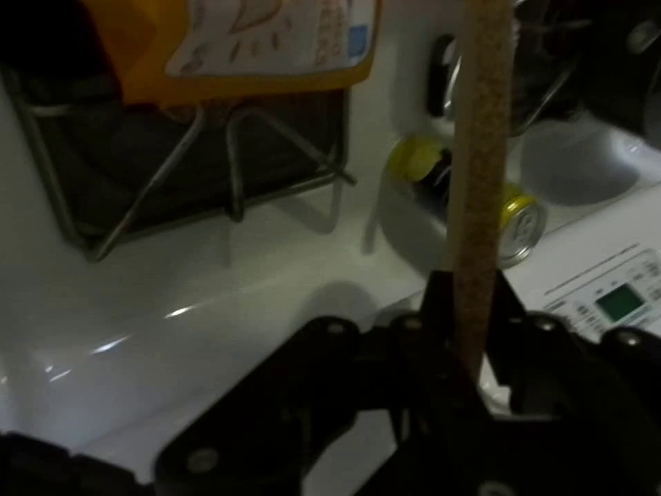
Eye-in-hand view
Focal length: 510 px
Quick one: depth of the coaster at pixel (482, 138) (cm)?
12.7 cm.

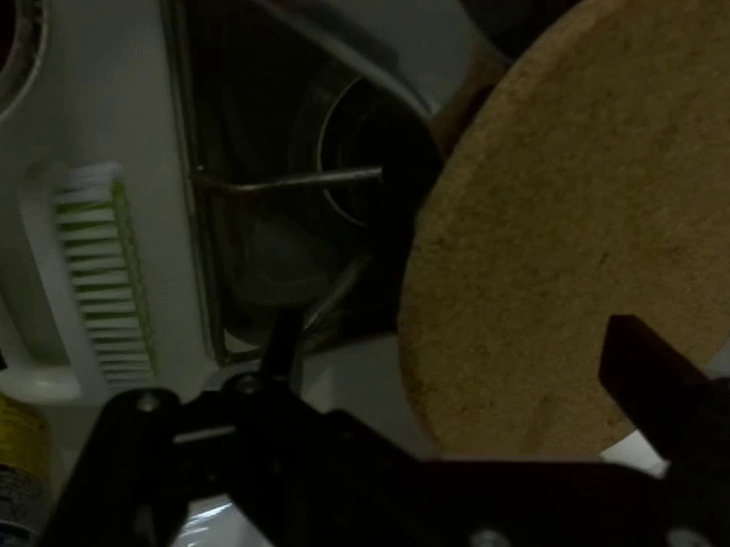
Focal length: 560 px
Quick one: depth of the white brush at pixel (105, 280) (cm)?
20.1 cm.

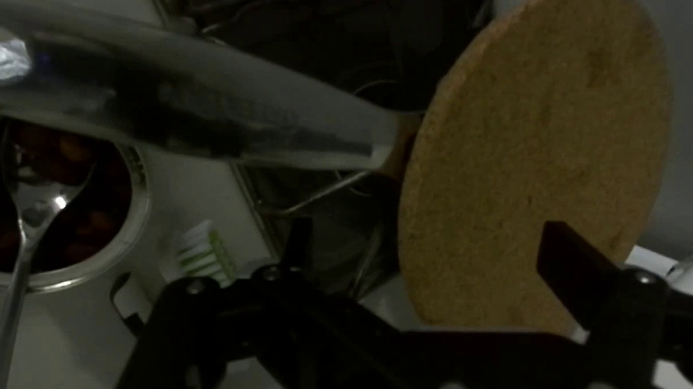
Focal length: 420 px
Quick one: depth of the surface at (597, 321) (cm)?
9.1 cm.

